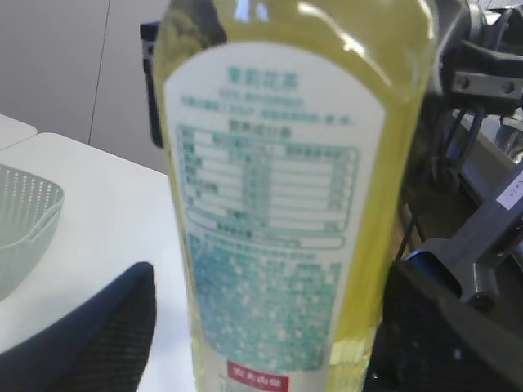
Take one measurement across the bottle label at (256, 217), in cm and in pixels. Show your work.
True size ≈ 3.9 cm
Edge pixels: (183, 217), (360, 217)
Size in the image = 360 − 183 = 177 px
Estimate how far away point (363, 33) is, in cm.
7.0
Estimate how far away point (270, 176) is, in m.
0.077
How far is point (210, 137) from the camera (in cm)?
7.7
